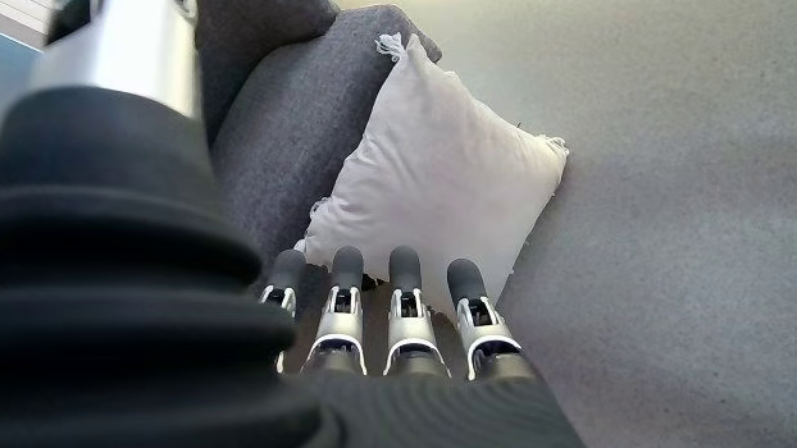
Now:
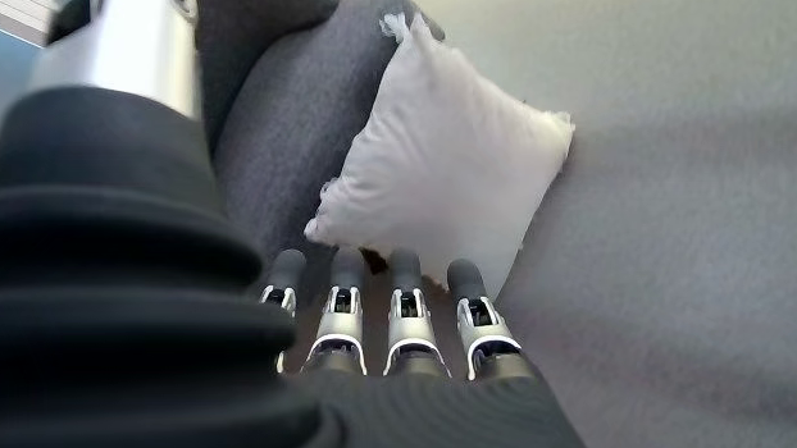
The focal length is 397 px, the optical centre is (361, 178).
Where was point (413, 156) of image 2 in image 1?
[403, 180]
